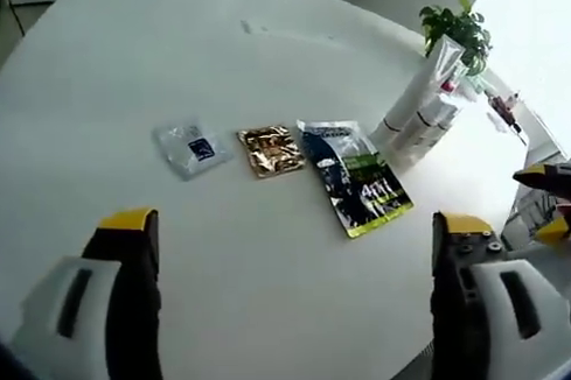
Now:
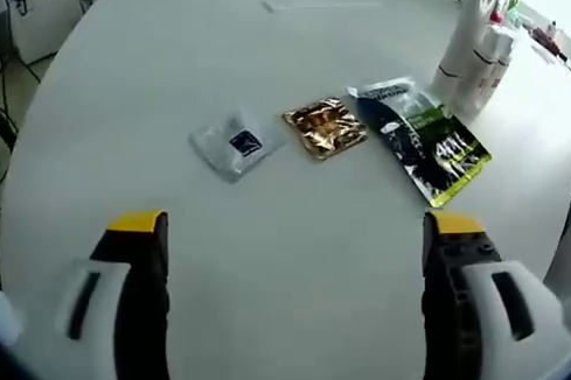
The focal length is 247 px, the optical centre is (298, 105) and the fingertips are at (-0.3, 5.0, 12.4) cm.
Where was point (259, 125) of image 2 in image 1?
[214, 136]
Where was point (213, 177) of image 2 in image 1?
[168, 174]
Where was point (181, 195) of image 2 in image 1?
[140, 184]
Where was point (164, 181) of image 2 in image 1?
[125, 167]
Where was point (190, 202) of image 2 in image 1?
[147, 191]
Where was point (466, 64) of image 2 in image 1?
[408, 122]
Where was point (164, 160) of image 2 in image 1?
[128, 148]
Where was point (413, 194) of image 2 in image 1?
[335, 223]
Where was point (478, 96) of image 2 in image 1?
[413, 151]
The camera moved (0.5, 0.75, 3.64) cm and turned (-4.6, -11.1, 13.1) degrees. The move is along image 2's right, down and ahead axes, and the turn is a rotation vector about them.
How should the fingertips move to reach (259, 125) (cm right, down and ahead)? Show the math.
Same point in image 1: (214, 136)
Lens distortion: too large to triangulate
Depth by eye ~ 22.7 cm
Right of the camera = (x - centre x) * depth / focal length = (259 - 298) * 22.7 / 247 = -3.6 cm
Down from the camera = (y - centre y) * depth / focal length = (125 - 105) * 22.7 / 247 = 1.8 cm
From the fingertips = (right, down, depth) - fingertips = (-3.6, 1.8, 22.7) - (-0.3, 5.0, 12.4) = (-3.3, -3.2, 10.3) cm
Would closing now pinch that exact spot? no
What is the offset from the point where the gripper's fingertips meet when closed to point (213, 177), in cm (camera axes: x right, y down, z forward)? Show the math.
Same point in image 1: (168, 174)
Lens distortion: too large to triangulate
Depth by eye ~ 18.1 cm
Right of the camera ~ -6.8 cm
Down from the camera ~ 5.7 cm
From the fingertips = (right, down, depth) - fingertips = (-6.8, 5.7, 18.1) - (-0.3, 5.0, 12.4) = (-6.5, 0.7, 5.7) cm
Would closing now pinch that exact spot? no
